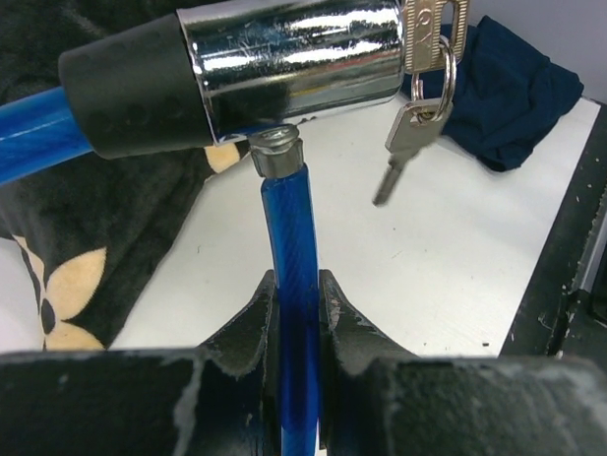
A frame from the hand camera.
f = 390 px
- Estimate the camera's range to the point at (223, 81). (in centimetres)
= 6
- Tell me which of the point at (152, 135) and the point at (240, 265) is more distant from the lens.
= point at (240, 265)
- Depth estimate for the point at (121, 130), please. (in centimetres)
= 7
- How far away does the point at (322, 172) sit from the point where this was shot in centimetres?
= 47
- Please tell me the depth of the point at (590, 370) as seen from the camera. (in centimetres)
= 3
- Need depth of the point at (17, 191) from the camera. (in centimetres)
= 31
